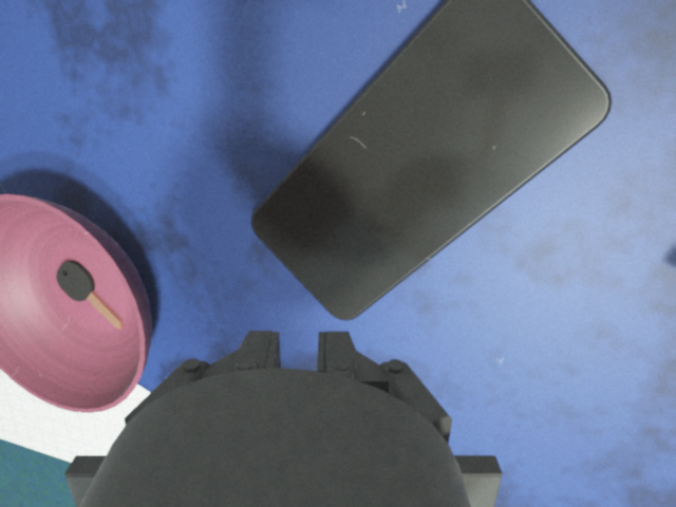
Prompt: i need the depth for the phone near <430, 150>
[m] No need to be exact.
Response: 0.20 meters.

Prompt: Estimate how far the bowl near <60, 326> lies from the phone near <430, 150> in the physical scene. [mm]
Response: 268 millimeters.

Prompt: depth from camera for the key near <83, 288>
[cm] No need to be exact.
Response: 29 centimeters.

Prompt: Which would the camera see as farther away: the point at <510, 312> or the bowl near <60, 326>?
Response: The bowl near <60, 326>.

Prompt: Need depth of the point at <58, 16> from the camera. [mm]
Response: 242 millimeters.

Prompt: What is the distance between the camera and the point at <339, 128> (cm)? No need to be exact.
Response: 21 centimeters.

